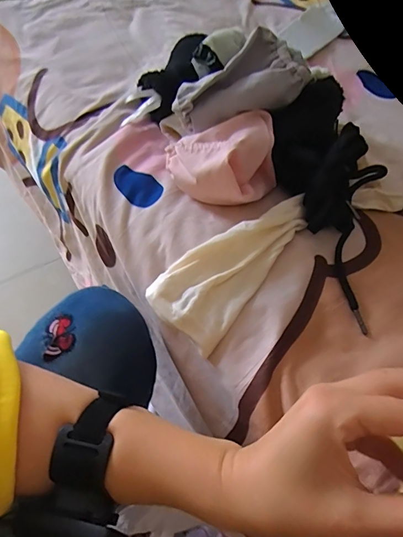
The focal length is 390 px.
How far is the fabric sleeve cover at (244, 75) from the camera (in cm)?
39.7
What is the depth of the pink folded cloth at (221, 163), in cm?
38.6
